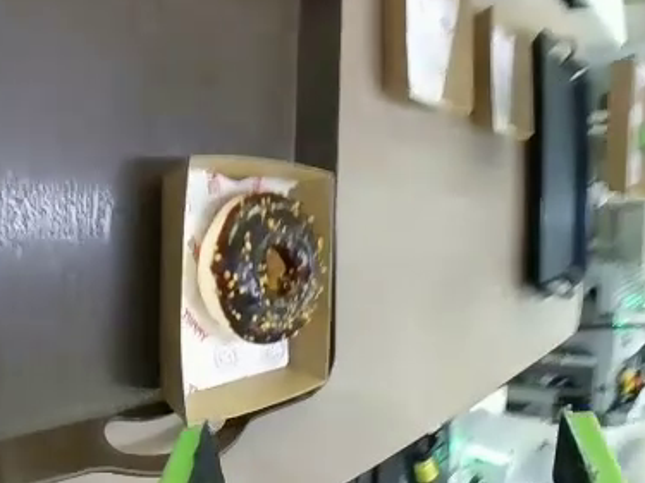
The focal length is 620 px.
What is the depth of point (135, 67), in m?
0.317
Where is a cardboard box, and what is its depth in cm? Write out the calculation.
Position in the image: (246, 396)
Endpoints: (245, 414), (248, 158)
Size in the image = √((248 − 245)² + (414 − 158)²) = 256 px
Physical size ≈ 15.2 cm
Depth = focal length × physical size / size in the image = 620 × 15.2 / 256 = 36.8 cm
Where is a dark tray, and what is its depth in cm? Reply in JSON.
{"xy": [136, 11], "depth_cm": 31.5}
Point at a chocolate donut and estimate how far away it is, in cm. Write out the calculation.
Position in the image: (262, 246)
Endpoints: (260, 193), (260, 342)
Size in the image = 342 − 193 = 149 px
Physical size ≈ 8.9 cm
Depth = focal length × physical size / size in the image = 620 × 8.9 / 149 = 37.0 cm
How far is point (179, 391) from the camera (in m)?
0.309
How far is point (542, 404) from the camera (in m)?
2.570
